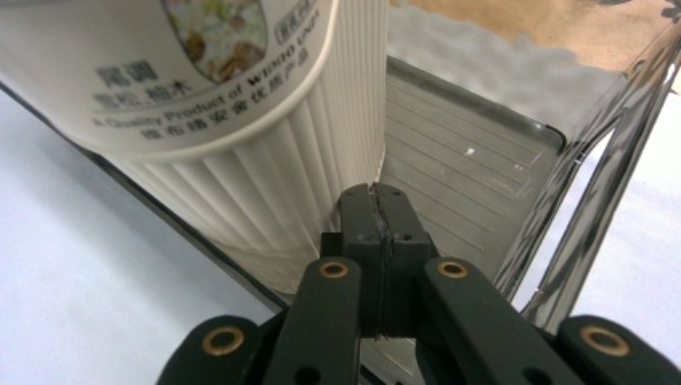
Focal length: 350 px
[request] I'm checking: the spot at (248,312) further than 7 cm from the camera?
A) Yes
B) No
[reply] A
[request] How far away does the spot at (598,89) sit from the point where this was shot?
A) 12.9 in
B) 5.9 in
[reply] B
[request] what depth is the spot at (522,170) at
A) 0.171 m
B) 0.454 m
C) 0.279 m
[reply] A
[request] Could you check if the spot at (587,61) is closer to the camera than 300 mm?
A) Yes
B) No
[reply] A
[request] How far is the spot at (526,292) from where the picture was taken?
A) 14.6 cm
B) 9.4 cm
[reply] A
